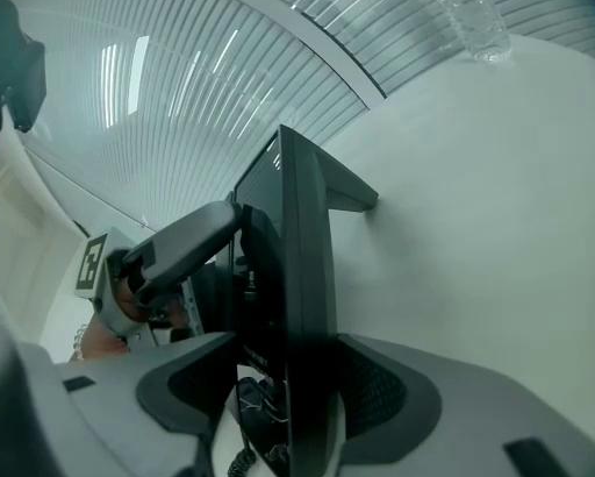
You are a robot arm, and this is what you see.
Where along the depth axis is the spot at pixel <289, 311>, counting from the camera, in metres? approximately 0.07 metres
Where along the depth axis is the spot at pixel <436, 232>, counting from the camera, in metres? approximately 0.12 metres
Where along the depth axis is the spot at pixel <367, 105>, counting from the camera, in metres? approximately 0.25 metres
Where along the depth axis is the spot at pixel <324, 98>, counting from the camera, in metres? approximately 0.29 metres
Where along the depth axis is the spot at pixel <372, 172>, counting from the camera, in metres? approximately 0.20 metres
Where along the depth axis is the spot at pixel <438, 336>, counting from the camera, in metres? approximately 0.09 metres
